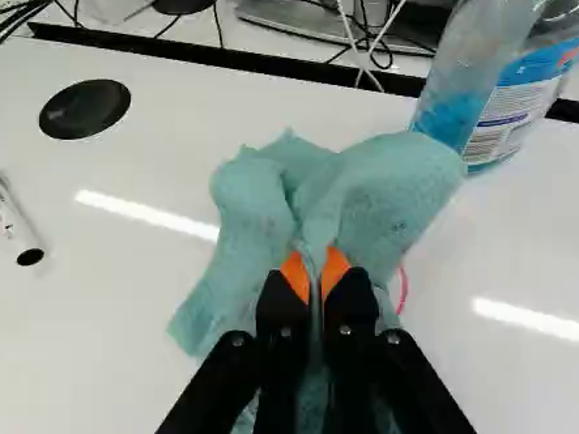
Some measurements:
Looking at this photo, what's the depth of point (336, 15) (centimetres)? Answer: 35.4 cm
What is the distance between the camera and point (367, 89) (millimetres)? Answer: 329 mm
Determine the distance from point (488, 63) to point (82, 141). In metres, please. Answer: 0.332 m
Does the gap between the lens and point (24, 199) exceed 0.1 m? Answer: yep
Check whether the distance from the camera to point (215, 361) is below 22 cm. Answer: yep
